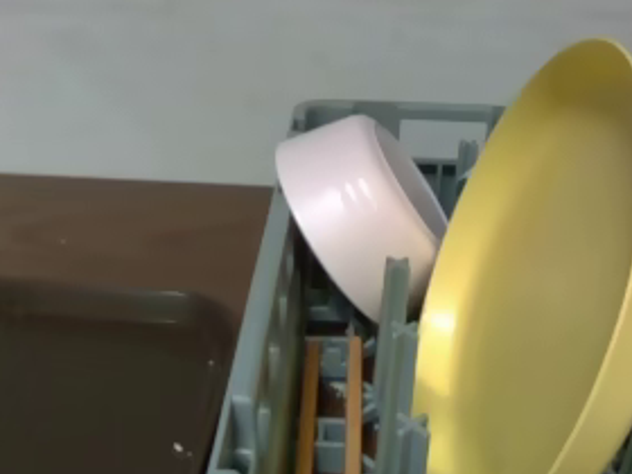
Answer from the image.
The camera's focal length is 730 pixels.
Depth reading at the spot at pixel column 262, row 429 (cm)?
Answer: 23.9 cm
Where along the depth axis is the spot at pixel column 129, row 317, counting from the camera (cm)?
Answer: 43.4 cm
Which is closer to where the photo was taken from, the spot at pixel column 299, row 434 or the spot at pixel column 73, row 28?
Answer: the spot at pixel column 299, row 434
